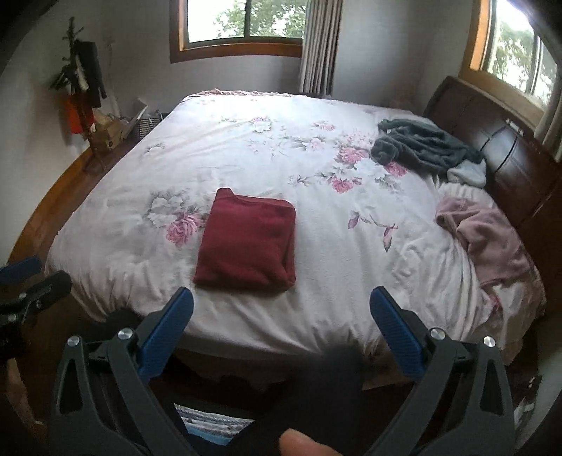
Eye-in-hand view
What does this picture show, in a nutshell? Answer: It shows a bedroom seen from above a robot's grippers, with clothes lying on a bed.
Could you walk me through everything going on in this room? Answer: A large bed with a pale floral cover fills the middle of the room, with a few pieces of cloth lying on it, and black gripper parts with blue-edged jaws show in the foreground. A stand with dark clothing hanging on it is in the corner on the left, near a cardboard box. Daylight comes through windows at the back and on the right, where a dark headboard stands.
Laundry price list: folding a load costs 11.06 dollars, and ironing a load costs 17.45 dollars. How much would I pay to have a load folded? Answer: Folding a load costs 11.06 dollars.
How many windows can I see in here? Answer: There are two windows in view.
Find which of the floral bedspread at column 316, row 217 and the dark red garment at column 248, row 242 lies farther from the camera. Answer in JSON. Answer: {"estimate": "floral bedspread"}
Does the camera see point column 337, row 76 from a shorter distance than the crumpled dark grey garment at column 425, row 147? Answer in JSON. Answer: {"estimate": false}
